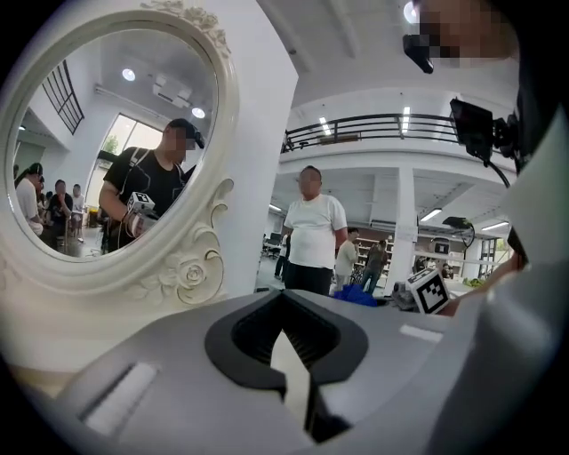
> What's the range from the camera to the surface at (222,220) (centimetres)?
30.7 centimetres
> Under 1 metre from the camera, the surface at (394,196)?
no
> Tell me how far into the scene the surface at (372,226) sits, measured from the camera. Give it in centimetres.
424.4 centimetres
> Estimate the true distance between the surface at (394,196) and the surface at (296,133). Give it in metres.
2.817 metres
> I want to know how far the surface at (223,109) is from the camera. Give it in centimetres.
24.4 centimetres
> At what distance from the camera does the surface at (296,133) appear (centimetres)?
295.6 centimetres
